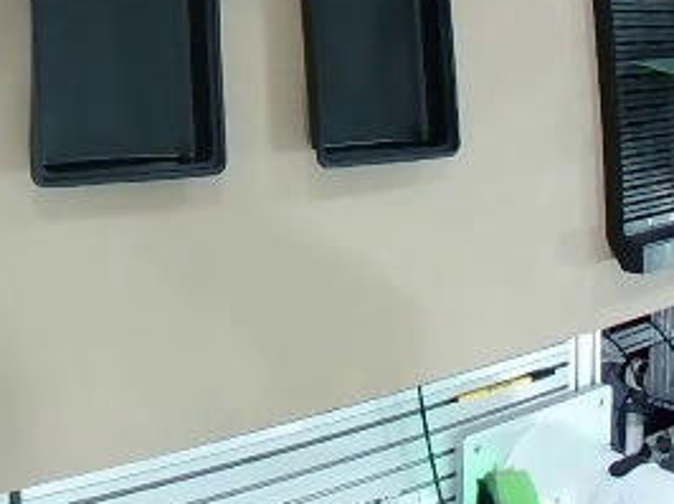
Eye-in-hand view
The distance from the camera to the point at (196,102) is 63.9 cm.
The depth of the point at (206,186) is 65.8 cm.
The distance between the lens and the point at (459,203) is 79.0 cm.
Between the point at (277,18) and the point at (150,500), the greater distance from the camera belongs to the point at (150,500).
